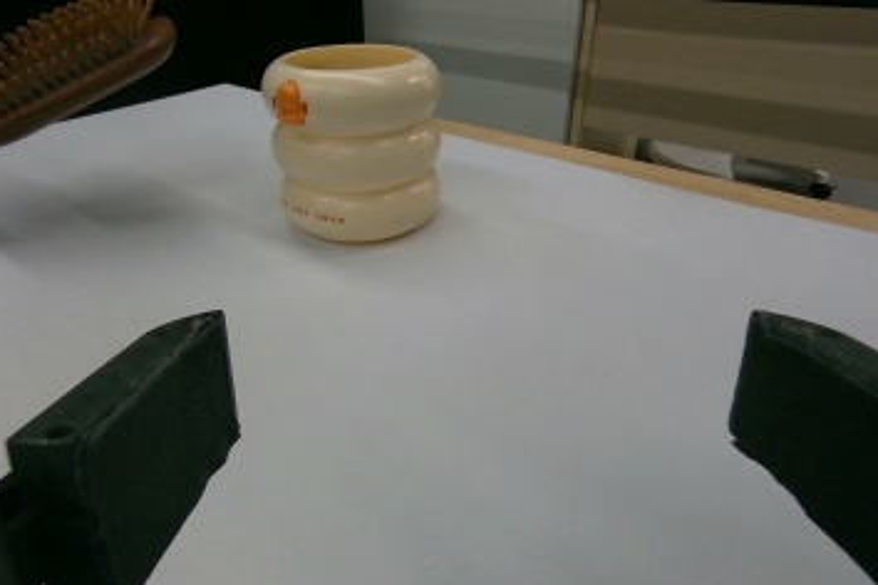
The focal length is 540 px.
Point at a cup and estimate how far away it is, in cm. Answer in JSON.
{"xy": [350, 92], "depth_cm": 27.6}
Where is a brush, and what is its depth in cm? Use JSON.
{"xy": [80, 50], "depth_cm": 30.1}
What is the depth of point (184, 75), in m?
1.426
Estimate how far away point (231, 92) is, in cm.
64.5
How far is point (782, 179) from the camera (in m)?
1.818
